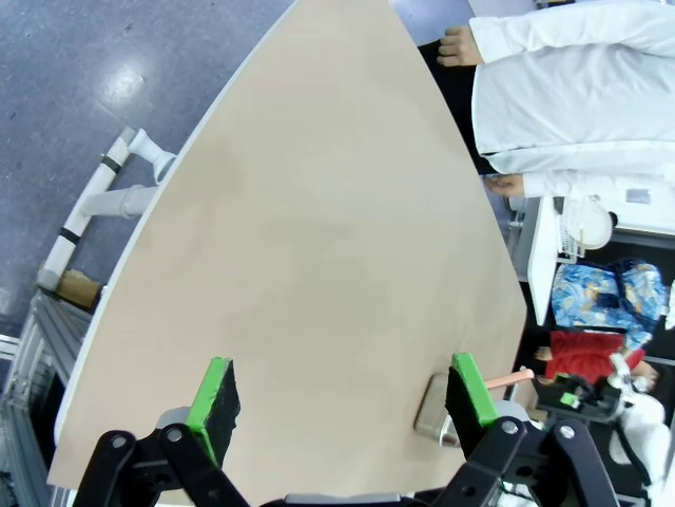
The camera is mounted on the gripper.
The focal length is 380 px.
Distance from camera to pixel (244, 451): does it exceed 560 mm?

no

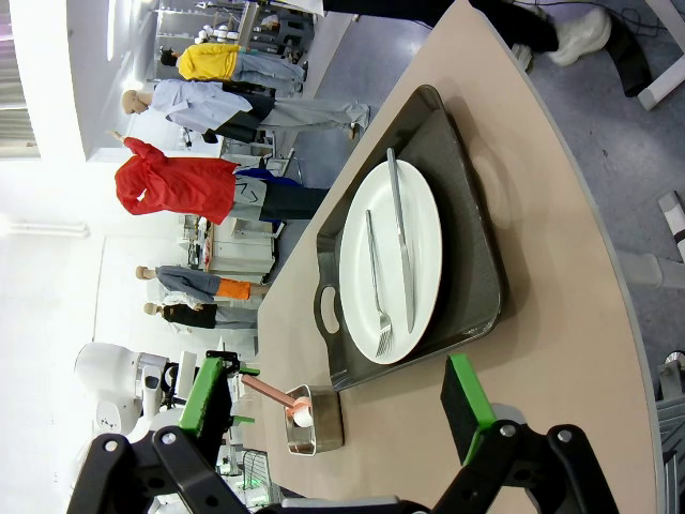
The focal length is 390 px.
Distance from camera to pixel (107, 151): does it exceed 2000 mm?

yes

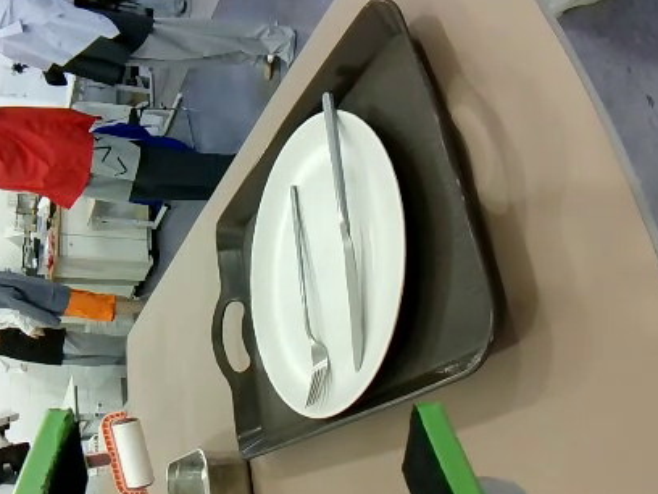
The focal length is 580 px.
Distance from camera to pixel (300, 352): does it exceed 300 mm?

yes

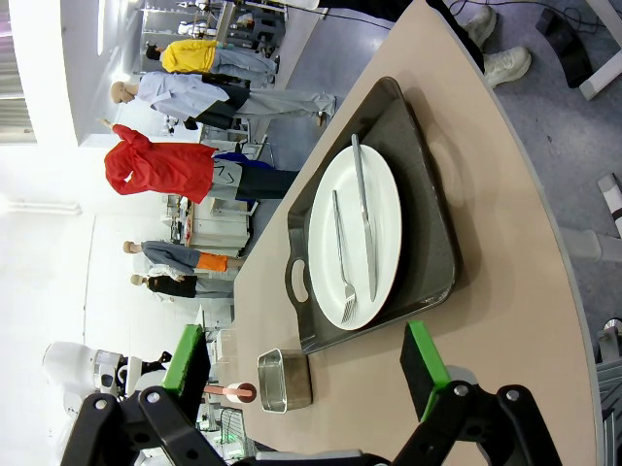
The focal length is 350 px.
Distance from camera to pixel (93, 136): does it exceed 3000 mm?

yes

